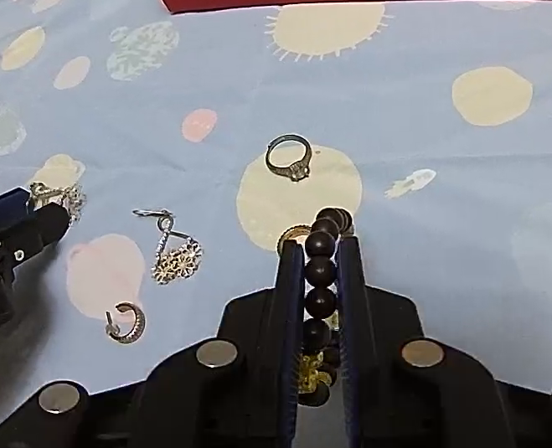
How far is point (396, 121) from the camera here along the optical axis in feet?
0.688

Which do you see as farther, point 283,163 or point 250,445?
point 283,163

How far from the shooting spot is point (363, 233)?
19.1cm

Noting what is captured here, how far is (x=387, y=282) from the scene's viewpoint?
180 mm

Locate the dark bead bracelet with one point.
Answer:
(323, 289)

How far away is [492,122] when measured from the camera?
0.192 meters

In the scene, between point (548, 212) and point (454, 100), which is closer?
point (548, 212)

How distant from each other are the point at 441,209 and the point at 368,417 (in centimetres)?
12.8

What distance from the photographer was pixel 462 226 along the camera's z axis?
179 millimetres

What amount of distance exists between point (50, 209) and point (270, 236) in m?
0.114

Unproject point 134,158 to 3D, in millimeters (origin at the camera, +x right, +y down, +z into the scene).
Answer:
(-72, -31, 253)

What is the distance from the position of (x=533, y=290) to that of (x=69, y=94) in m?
0.280

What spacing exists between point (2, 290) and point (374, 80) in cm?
18.0

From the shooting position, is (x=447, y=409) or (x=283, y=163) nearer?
(x=447, y=409)

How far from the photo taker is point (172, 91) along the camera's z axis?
268 millimetres

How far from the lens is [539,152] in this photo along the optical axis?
7.04 inches

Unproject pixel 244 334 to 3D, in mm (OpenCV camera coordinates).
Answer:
(-6, 20, 91)

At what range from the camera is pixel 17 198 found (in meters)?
0.248
